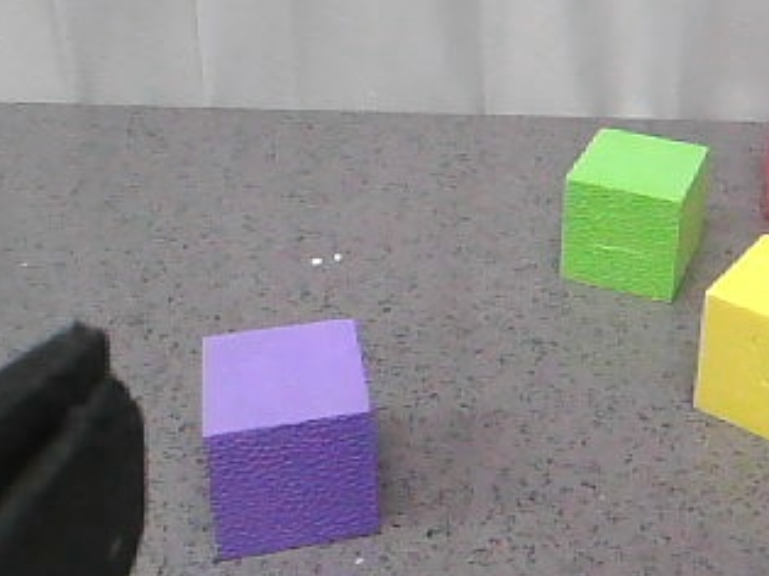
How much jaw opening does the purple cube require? About 6.0cm
